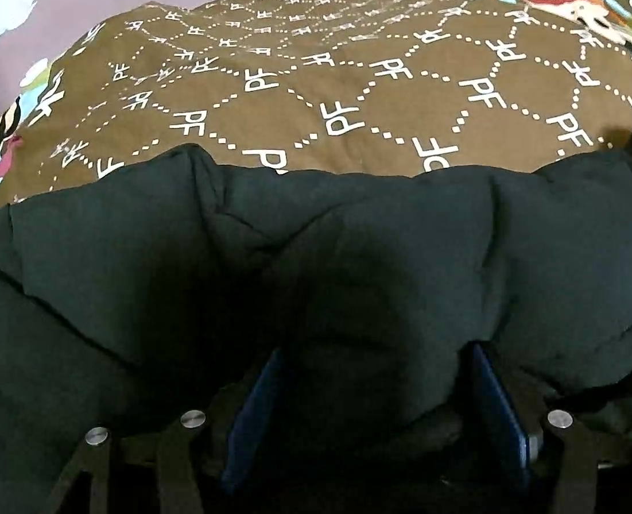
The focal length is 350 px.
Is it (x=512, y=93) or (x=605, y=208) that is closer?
(x=605, y=208)

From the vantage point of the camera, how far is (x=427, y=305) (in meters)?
0.101

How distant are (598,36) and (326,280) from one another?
38.1cm

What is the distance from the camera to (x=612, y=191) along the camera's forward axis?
0.110 meters

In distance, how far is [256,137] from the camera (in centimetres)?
20.9

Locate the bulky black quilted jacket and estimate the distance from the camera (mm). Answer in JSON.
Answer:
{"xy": [314, 274], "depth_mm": 112}

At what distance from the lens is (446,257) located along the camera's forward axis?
0.107 meters

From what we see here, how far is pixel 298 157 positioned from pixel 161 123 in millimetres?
109

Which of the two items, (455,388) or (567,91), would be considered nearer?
(455,388)

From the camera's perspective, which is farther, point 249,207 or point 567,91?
point 567,91

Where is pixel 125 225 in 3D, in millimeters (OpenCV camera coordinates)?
(-73, -12, 120)

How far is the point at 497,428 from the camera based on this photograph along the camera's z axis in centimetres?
7.3

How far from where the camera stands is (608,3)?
1.722 feet

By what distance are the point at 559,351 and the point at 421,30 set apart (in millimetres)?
308

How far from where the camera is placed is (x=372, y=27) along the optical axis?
32.4 centimetres

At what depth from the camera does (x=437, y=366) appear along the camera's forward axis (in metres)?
0.096

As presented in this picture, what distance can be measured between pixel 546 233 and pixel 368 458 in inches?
3.85

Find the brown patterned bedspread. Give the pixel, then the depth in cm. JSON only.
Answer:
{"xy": [372, 101], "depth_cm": 22.5}

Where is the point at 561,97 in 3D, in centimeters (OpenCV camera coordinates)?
(18.1, -12.5, 19.8)
